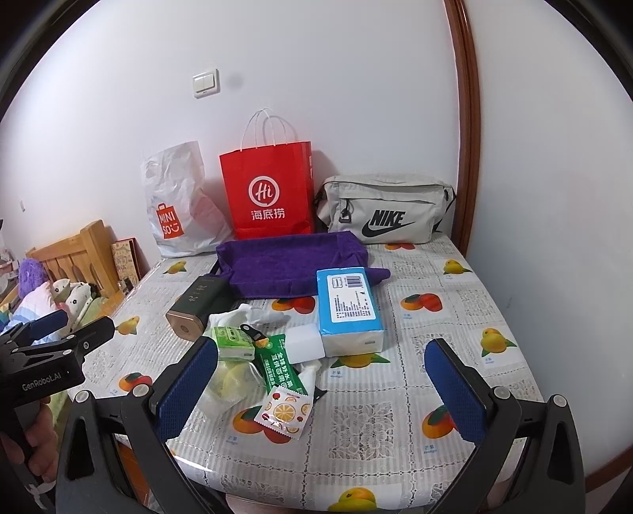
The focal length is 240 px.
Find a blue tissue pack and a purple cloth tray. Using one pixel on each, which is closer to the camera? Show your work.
Blue tissue pack: pixel (350, 325), depth ≈ 33.2 cm
Purple cloth tray: pixel (267, 266), depth ≈ 57.8 cm
Depths: 33.2 < 57.8
Closer: blue tissue pack
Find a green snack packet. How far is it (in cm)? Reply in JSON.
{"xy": [271, 359], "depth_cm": 33.4}
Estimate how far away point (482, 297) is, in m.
0.432
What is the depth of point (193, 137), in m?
0.628
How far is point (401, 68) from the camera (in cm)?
51.1
